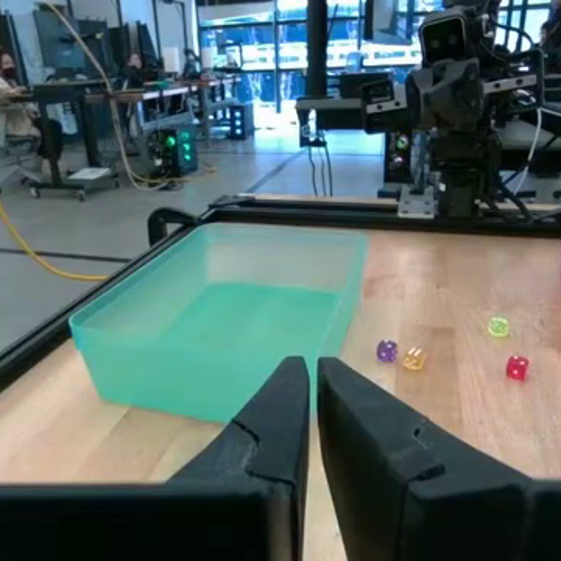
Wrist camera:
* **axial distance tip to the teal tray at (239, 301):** 40 centimetres
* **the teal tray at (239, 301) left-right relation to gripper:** Left
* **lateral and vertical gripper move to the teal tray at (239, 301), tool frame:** 4 centimetres to the left, 14 centimetres down
